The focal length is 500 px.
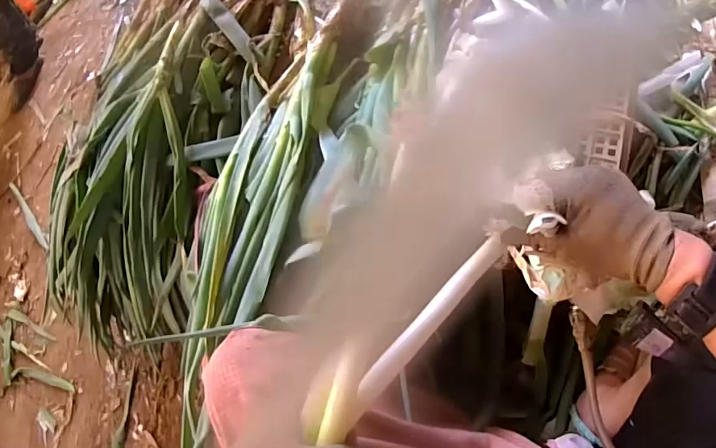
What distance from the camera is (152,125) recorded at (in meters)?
0.82

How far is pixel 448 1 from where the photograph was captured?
30.99 inches

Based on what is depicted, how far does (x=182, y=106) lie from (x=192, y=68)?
3.41 inches

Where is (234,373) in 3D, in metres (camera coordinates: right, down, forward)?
(-0.134, 0.155, 0.504)

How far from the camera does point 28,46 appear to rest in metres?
1.98

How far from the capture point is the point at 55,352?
4.308 ft

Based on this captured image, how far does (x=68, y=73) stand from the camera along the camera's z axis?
6.223 feet

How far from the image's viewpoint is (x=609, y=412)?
1.900 feet

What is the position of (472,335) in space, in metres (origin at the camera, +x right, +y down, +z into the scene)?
(0.196, 0.189, 0.818)

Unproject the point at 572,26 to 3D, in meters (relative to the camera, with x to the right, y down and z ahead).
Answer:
(0.438, -0.436, 0.928)

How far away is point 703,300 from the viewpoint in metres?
0.27

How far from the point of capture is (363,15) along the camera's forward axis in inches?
31.98

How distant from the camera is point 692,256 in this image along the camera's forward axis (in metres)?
0.28

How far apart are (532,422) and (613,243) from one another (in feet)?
1.83
